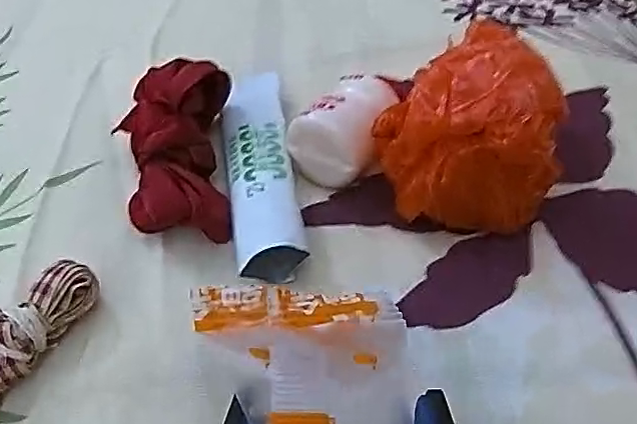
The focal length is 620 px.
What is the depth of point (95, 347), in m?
0.150
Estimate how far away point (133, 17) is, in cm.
27.5
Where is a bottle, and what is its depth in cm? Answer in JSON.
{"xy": [331, 137], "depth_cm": 17.7}
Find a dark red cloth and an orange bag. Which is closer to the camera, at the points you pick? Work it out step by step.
Dark red cloth: pixel (180, 97), depth ~ 17.9 cm
Orange bag: pixel (470, 146), depth ~ 15.6 cm
Depths: 15.6 < 17.9
Answer: orange bag
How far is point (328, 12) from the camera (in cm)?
27.1
